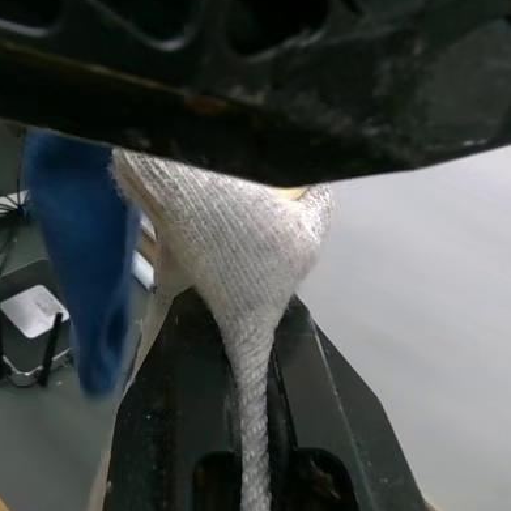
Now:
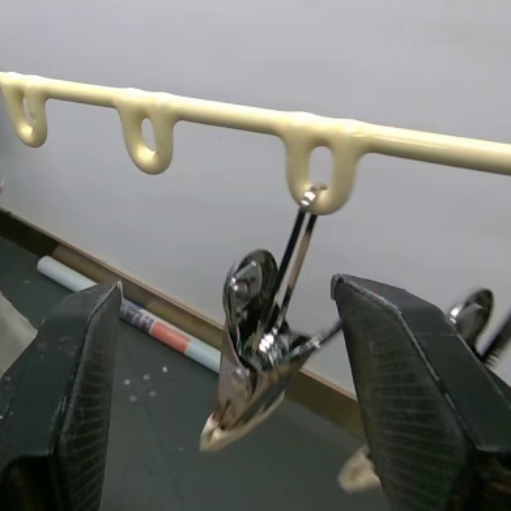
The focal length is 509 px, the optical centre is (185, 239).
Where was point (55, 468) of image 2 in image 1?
on the gripper
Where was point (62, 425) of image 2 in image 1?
on the gripper
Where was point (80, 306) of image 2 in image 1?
on the gripper
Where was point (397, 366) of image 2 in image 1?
on the gripper
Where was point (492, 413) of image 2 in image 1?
on the gripper
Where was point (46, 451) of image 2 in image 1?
on the gripper
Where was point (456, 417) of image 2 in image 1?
on the gripper
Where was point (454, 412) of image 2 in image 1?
on the gripper
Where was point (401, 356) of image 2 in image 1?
on the gripper
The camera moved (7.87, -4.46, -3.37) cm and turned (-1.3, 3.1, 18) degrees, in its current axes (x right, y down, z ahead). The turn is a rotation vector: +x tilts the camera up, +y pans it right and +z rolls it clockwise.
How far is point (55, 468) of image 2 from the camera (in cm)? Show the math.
Match in image 1: it moves with the camera, so can't triangulate
Estimated depth ≈ 6.0 cm
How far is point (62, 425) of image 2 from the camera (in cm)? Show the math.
Match in image 1: it moves with the camera, so can't triangulate
Estimated depth ≈ 6.3 cm
